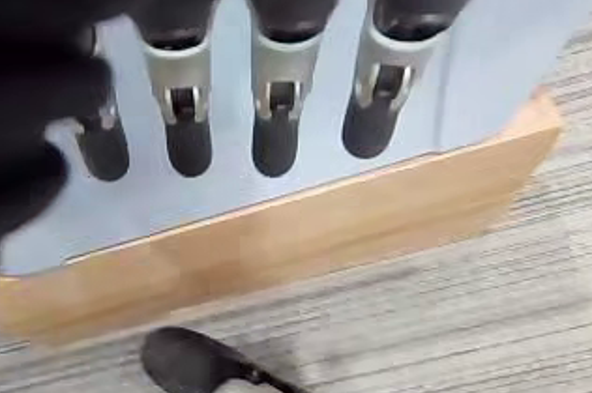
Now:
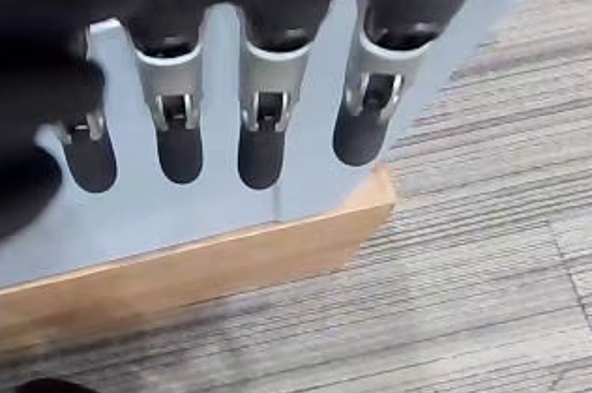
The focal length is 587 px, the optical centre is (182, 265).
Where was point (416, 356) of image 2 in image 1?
[587, 316]
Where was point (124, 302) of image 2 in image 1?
[271, 258]
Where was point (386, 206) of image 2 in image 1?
[552, 132]
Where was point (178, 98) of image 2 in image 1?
on the gripper
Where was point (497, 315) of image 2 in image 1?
out of view
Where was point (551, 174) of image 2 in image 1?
out of view
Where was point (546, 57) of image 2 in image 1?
out of view
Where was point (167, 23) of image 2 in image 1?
on the gripper
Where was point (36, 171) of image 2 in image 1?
on the gripper
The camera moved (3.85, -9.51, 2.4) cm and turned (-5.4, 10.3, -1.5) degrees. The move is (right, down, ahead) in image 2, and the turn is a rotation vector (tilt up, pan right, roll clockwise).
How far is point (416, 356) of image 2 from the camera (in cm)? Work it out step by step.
In image 1: (587, 316)
Lens distortion: small
Corrected for the turn = (587, 316) rotated by (5.4, -10.3, 1.5) degrees = (445, 266)
Parallax in y = 266 − 356 = -90 px
Pixels from centre = 266 − 265 = 1 px
Depth = (focal length × move down − pixels from centre × move ahead) ÷ parallax = (587 × (-9.51) − 1 × 2.4) ÷ (-90) = (-5582.37 − 2.4) ÷ (-90) = -5584.77 ÷ (-90) = 62.1 cm
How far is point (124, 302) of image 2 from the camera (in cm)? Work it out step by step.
In image 1: (271, 258)
Lens distortion: small
Corrected for the turn = (271, 258) rotated by (5.4, -10.3, 1.5) degrees = (166, 204)
Parallax in y = 204 − 302 = -98 px
Pixels from centre = 204 − 265 = -61 px
Depth = (focal length × move down − pixels from centre × move ahead) ÷ parallax = (587 × (-9.51) − (-61) × 2.4) ÷ (-98) = (-5582.37 − (-146.4)) ÷ (-98) = -5435.97 ÷ (-98) = 55.5 cm
